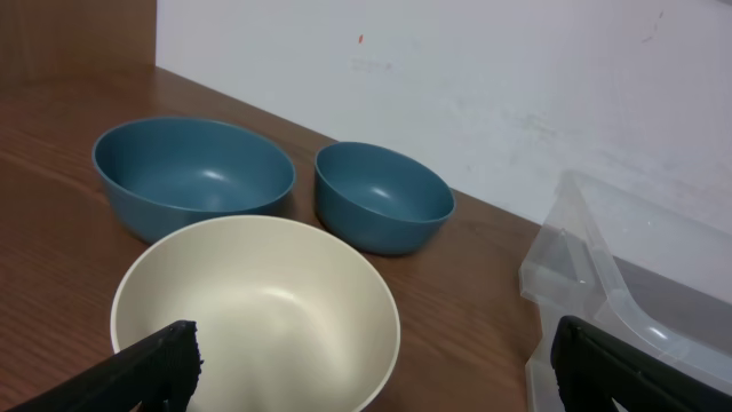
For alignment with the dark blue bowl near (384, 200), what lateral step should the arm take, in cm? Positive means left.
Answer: -2.1
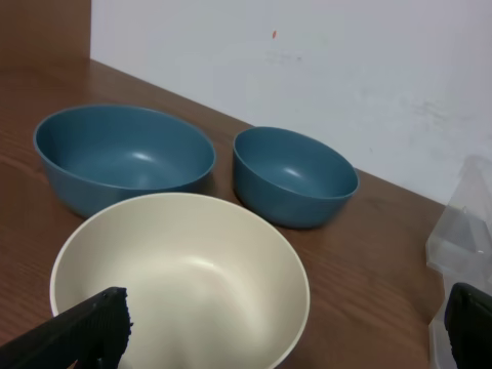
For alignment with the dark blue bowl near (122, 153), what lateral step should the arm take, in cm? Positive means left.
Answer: 19.6
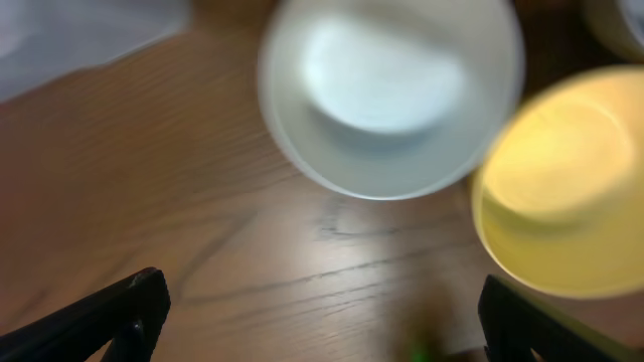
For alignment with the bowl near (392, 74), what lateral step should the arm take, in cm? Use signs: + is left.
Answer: -4.4
